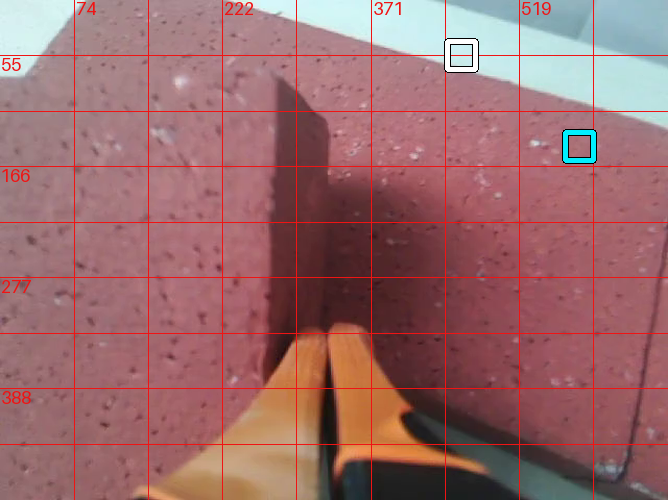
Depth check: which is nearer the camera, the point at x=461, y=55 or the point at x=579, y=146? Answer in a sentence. The point at x=579, y=146 is closer to the camera.
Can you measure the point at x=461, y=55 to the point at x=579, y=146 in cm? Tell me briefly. 10.0 centimetres or so.
